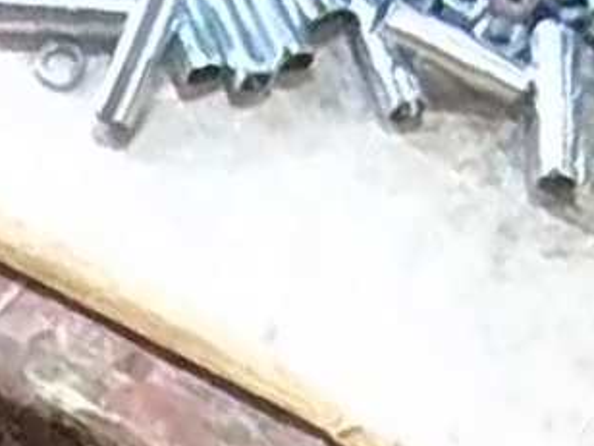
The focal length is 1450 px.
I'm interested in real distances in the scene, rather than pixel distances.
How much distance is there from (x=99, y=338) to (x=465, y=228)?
0.096 meters

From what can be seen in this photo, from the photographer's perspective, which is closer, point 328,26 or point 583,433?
point 583,433

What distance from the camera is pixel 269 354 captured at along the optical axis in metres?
0.344

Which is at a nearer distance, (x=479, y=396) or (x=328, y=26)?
(x=479, y=396)

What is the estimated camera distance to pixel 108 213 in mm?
356

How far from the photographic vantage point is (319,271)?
0.357m

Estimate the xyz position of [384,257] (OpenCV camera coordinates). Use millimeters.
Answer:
(22, 9, 361)

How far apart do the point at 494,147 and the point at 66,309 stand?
0.117 metres

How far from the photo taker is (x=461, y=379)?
1.147 ft

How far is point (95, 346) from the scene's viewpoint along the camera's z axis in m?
0.342

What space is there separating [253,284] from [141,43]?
6.8 centimetres

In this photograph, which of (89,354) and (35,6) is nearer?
(89,354)

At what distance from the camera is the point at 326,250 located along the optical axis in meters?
0.360

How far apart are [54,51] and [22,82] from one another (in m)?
0.013

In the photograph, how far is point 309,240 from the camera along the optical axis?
360mm

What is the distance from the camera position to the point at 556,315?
0.358 metres

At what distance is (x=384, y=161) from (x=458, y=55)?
0.033 meters

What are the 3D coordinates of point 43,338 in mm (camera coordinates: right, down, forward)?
(-60, 28, 342)

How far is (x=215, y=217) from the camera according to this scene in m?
0.360

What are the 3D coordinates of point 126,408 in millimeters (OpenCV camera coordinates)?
(-40, 43, 336)
